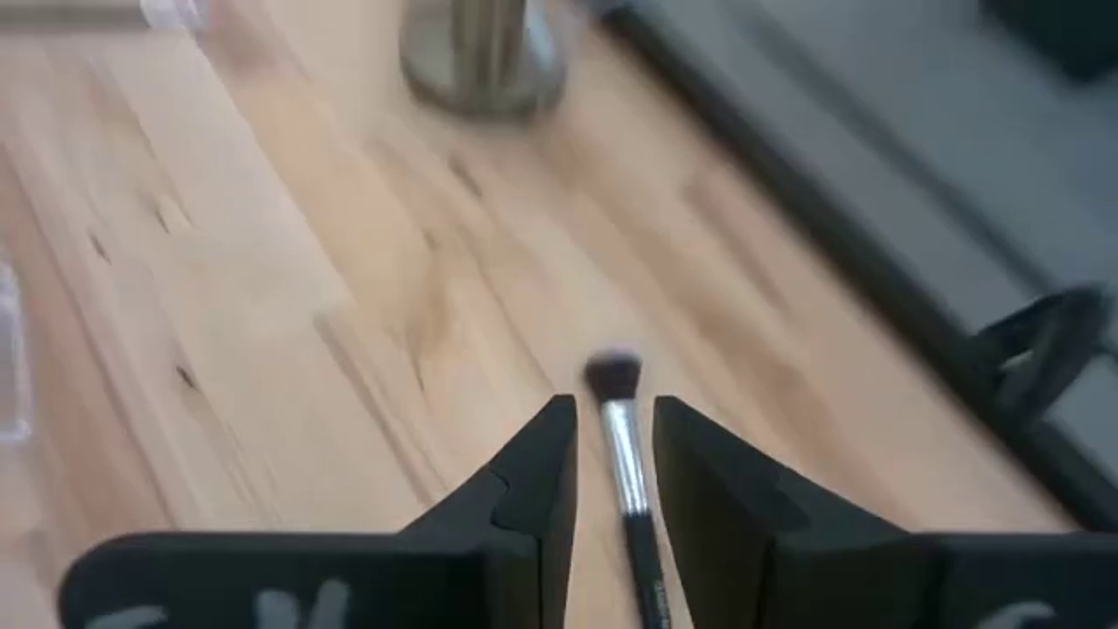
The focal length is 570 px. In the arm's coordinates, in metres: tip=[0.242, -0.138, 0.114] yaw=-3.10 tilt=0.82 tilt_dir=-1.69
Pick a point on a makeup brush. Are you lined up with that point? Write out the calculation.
Makeup brush: at (628, 470)
Where the gripper would land if lowered straight down: (528, 506)
Gap right in the image ~ 0.043 m
Gap up in the image ~ 0.015 m
Image right, in the arm's axes = (cos(yaw), sin(yaw)) = (cos(-3.10), sin(-3.10)) = (-0.999, -0.042)
Image up, in the arm's axes = (-sin(yaw), cos(yaw)) = (0.042, -0.999)
Move = gap right * image right + gap up * image up = 0.043 * (-0.999, -0.042) + 0.015 * (0.042, -0.999) = (-0.042, -0.017) m
Goal = tip + move = (0.242, -0.138) + (-0.042, -0.017) = (0.200, -0.155) m
Distance to move = sqrt((-0.042)**2 + (-0.017)**2) = 0.045 m
Lined up (within 0.02 m)? 0.045 >= 0.02, so no
